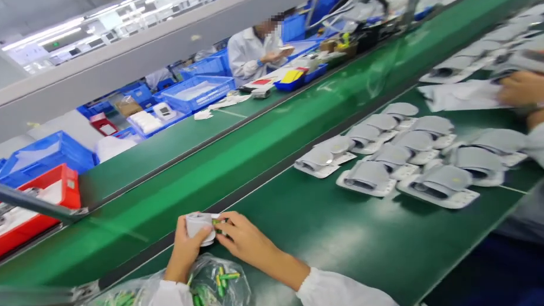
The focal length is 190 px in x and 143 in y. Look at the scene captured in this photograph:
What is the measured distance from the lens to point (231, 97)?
109.7 cm

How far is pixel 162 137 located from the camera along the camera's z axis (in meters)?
0.926

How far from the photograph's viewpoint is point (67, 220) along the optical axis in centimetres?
45.3

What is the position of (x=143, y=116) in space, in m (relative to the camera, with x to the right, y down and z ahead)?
(-1.062, -0.434, 1.350)

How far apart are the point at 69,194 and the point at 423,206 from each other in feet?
3.607

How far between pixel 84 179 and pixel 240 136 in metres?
0.801

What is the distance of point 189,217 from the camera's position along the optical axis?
381mm

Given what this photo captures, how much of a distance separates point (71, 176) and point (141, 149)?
15.46 inches

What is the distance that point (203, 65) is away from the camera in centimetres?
244.8

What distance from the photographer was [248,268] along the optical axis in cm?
38.0

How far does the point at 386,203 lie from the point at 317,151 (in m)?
0.207

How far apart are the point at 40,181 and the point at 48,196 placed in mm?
182

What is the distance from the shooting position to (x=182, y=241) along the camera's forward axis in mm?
354

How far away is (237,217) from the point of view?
1.281ft

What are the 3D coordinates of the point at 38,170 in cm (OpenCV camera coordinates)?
(-129.3, 11.9, 67.5)

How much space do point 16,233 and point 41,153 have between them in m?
1.090

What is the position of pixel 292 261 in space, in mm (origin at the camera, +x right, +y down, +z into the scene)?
(33, 256, 352)

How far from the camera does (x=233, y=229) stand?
36.2 cm
